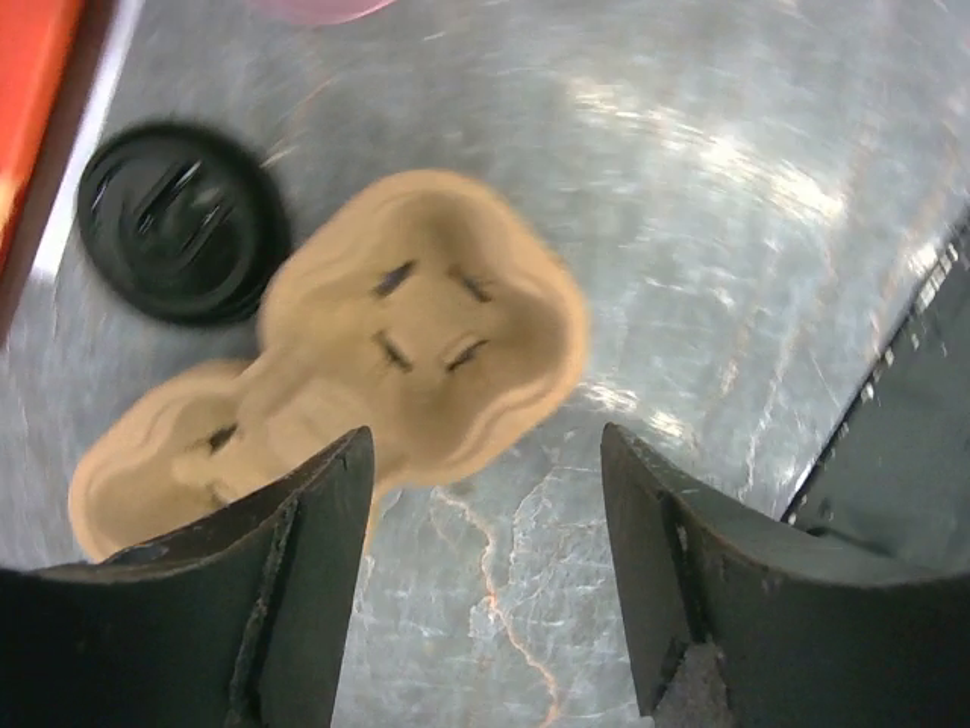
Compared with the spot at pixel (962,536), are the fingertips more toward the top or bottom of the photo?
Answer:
top
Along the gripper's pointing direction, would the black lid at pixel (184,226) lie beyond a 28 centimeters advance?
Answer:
no
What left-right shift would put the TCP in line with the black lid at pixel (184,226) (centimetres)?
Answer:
left 12.6
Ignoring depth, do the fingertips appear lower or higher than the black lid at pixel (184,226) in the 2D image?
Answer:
lower
